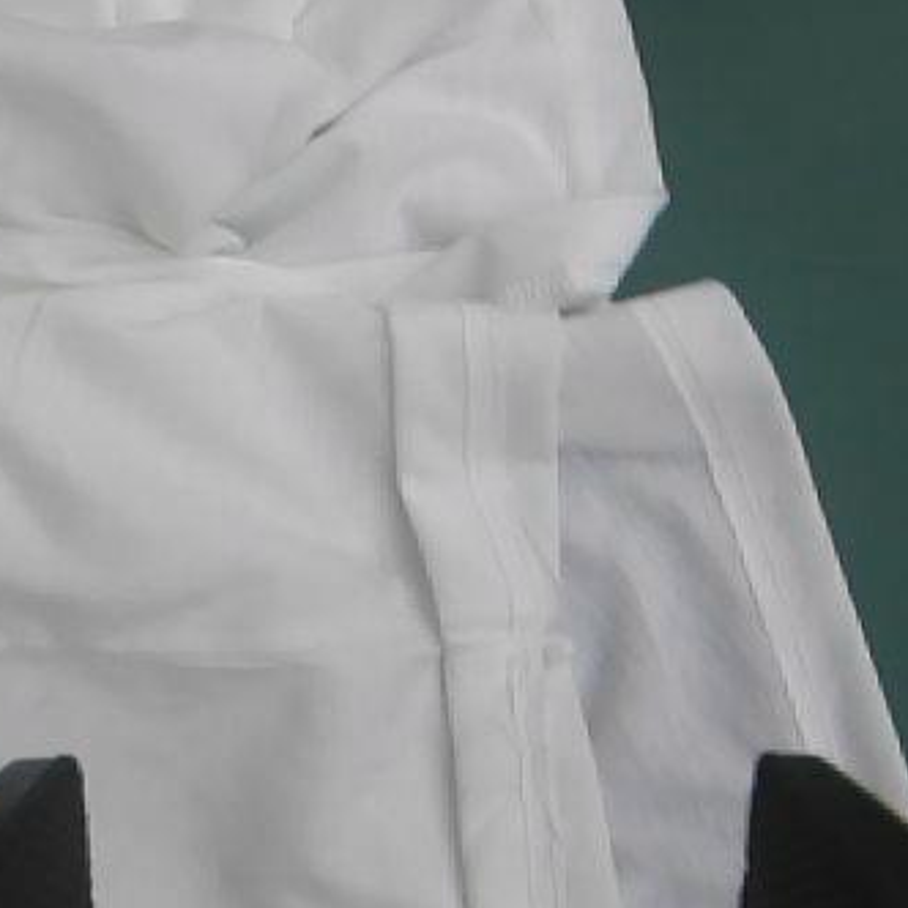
Does the T-shirt at 69,452 lie on the left-hand or right-hand side of the gripper?
left
Quick check: fingertips to the T-shirt at 69,452, along the approach axis, how far in cm?
18
